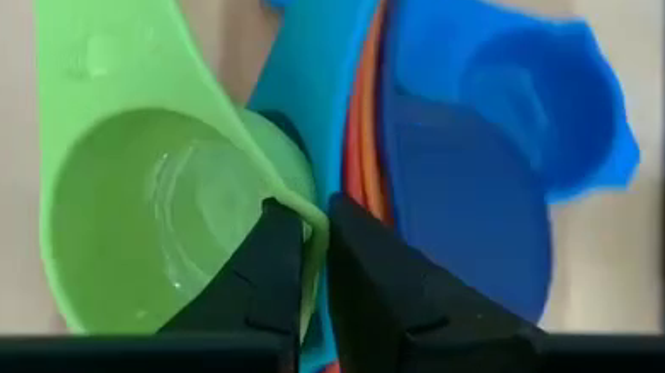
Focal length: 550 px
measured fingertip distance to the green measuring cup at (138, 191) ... 0.04 metres
